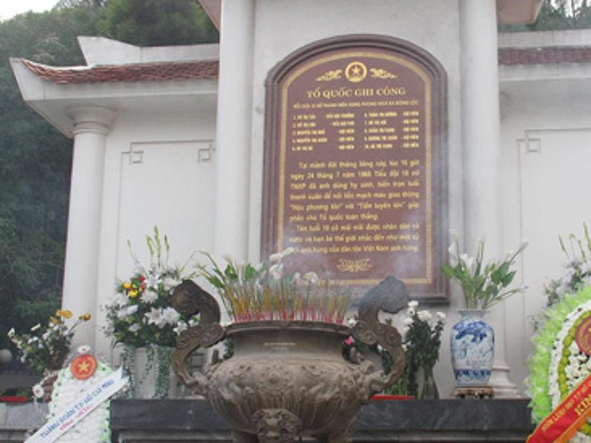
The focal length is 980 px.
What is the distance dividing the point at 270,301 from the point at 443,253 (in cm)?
345

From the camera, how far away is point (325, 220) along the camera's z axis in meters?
8.73

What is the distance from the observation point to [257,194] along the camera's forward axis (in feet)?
29.4

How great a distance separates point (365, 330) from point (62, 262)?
620 inches

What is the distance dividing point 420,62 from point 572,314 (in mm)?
4031

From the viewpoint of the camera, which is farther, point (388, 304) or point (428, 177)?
point (428, 177)

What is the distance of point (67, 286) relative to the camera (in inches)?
405

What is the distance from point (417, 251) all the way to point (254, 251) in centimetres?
147

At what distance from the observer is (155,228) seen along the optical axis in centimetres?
975

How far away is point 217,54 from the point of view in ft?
36.8

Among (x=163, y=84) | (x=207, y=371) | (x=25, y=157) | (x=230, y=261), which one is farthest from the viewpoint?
(x=25, y=157)

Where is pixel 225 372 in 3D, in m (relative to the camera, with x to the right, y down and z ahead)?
(-0.36, 0.78, 5.13)

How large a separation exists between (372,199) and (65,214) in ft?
45.3

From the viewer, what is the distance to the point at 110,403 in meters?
7.38

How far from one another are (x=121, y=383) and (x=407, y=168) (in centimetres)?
312

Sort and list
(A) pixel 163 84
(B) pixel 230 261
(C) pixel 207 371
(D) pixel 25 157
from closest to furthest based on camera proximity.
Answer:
1. (C) pixel 207 371
2. (B) pixel 230 261
3. (A) pixel 163 84
4. (D) pixel 25 157

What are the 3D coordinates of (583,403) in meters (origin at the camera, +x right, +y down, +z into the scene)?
(1.59, 1.00, 5.29)

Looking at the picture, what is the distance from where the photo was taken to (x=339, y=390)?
504cm

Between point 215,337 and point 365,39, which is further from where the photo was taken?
point 365,39

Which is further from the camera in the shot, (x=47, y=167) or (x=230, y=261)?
(x=47, y=167)

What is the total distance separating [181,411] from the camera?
712 cm

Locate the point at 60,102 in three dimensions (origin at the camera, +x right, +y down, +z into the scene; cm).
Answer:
(-243, -123, 1045)

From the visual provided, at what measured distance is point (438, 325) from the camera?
7874 mm
